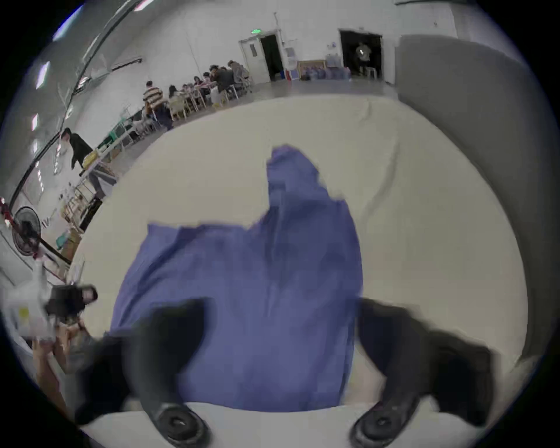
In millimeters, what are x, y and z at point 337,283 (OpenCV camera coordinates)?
(79, 83, 213)

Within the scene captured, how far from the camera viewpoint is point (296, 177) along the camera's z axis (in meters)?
0.345

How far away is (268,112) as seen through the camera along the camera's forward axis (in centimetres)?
73.4

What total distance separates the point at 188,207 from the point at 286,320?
0.357 metres

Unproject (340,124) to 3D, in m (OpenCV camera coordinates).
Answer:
(0.220, -0.362, 0.512)

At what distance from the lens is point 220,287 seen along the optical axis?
250 millimetres

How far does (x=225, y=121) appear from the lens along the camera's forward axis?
0.787 metres

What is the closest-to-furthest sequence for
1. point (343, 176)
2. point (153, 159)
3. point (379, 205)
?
point (379, 205) < point (343, 176) < point (153, 159)

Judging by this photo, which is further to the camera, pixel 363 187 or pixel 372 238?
pixel 363 187

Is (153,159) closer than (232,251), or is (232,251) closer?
(232,251)

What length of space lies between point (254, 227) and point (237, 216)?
60 mm

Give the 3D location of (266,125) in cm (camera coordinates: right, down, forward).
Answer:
(-5.5, -40.9, 61.0)

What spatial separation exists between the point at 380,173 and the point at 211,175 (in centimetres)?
46.2

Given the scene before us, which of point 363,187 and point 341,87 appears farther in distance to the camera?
point 341,87

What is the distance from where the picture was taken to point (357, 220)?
27.8 cm

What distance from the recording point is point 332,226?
0.256 meters

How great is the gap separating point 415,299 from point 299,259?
199 millimetres

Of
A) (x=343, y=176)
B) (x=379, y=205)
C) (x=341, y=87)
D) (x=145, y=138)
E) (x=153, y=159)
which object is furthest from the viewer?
(x=145, y=138)

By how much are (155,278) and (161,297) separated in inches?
1.81

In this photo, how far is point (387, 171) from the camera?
13.23 inches

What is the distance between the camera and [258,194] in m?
0.364

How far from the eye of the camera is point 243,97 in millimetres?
3727

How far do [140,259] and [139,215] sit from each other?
216mm
